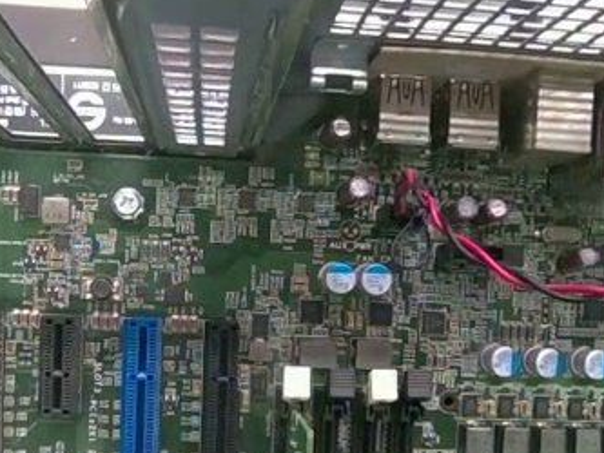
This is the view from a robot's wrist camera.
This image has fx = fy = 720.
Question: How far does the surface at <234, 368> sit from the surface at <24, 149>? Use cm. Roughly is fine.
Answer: 8

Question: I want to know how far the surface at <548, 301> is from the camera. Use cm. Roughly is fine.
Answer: 20

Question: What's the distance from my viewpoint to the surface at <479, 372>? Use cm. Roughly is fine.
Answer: 20

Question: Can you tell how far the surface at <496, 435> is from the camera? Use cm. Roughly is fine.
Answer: 20

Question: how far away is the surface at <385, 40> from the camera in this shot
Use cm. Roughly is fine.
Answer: 17

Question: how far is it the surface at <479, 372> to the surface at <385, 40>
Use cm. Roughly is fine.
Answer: 9

